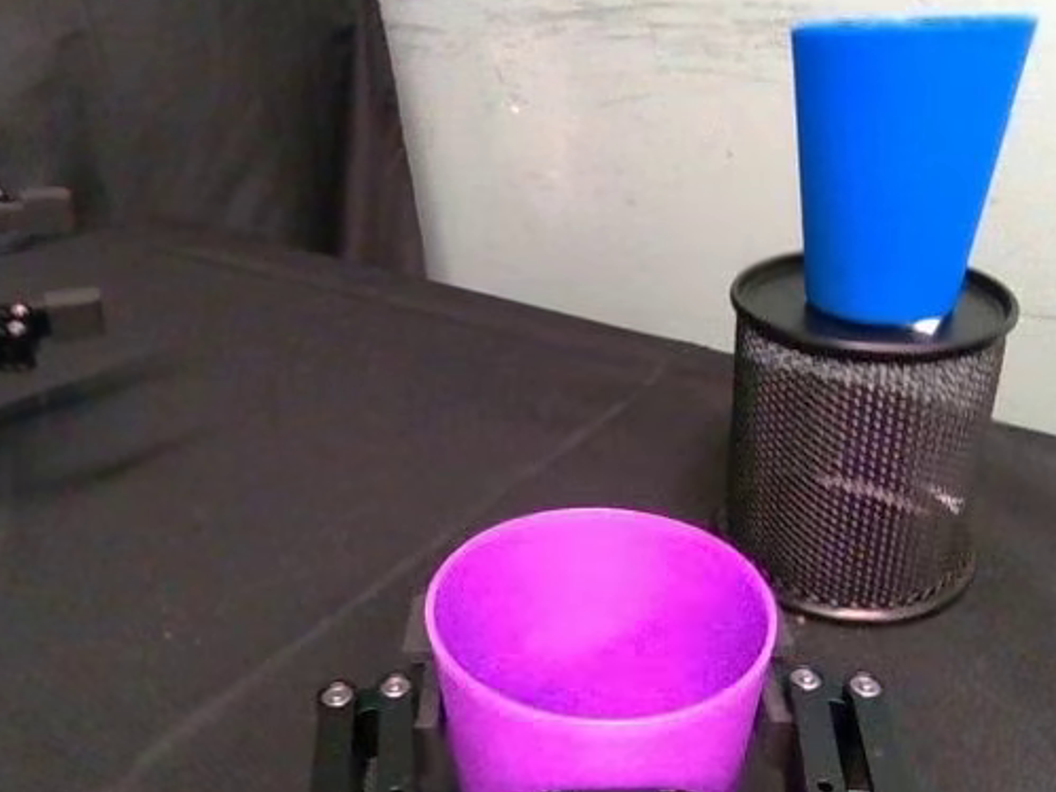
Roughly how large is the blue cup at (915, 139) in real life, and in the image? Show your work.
Physical size ≈ 8.4 cm
Edge pixels: (912, 20), (922, 320)
Size in pixels = sqrt((922 - 912)^2 + (320 - 20)^2) = 300 px
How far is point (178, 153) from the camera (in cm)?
79.7
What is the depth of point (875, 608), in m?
0.262
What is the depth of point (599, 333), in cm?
48.9
